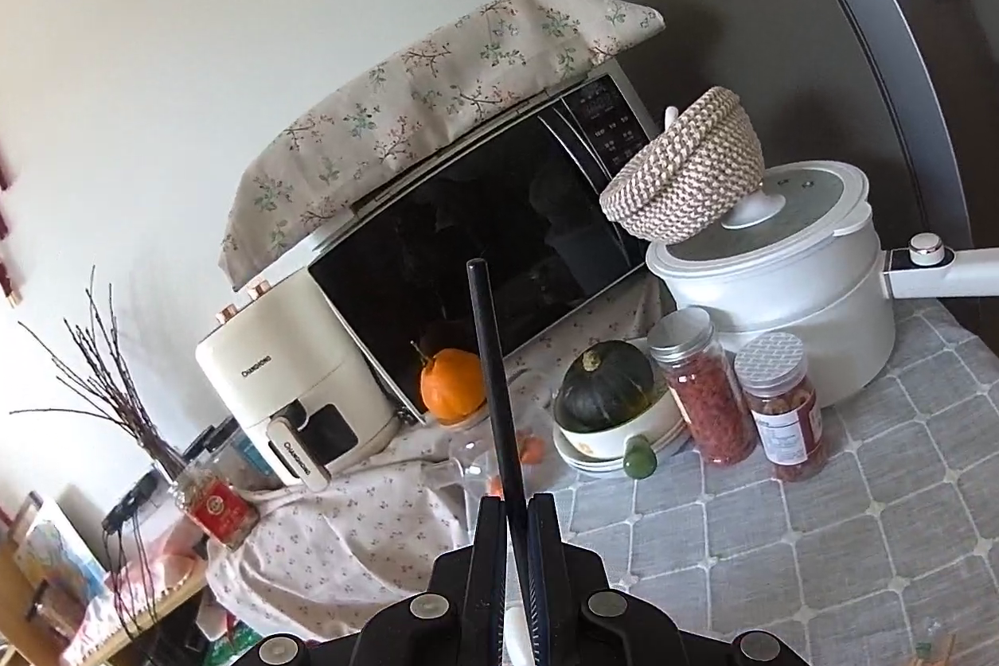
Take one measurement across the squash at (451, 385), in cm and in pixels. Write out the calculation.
Physical size ≈ 7.7 cm
Endpoints: (445, 349), (457, 421)
Size in the image = √((457 − 445)² + (421 − 349)²) = 73 px
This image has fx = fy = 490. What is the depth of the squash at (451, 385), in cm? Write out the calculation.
Distance from the camera = focal length × physical size / size in the image = 490 × 7.7 / 73 = 51.7 cm
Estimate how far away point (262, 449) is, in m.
0.68
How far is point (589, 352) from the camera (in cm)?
49.7
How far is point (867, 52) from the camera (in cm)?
31.9
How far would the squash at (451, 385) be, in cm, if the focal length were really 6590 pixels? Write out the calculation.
Distance from the camera = focal length × physical size / size in the image = 6590 × 7.7 / 73 = 695.1 cm
